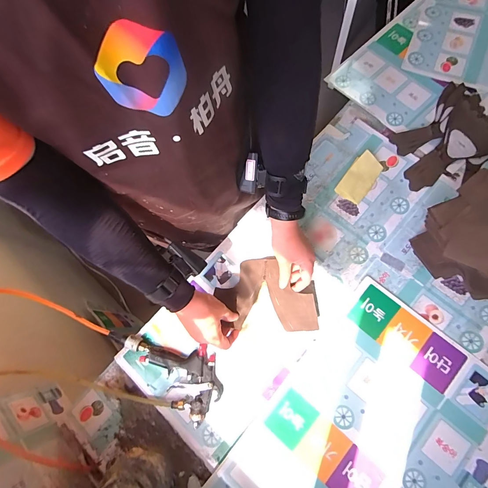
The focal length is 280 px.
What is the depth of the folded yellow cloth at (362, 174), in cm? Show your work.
Opposite edges: (374, 156), (342, 198)
Real size ≈ 11.7 cm
Size in pixels = √((374 − 342)² + (198 − 156)²) = 53 px
Depth = focal length × real size ÷ size in pixels = 280 × 11.7 ÷ 53 = 61.8 cm
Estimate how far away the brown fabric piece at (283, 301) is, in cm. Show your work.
Opposite edges: (213, 294), (315, 294)
Real size ≈ 20.2 cm
Size in pixels = 315 − 213 = 102 px
Depth = focal length × real size ÷ size in pixels = 280 × 20.2 ÷ 102 = 55.5 cm
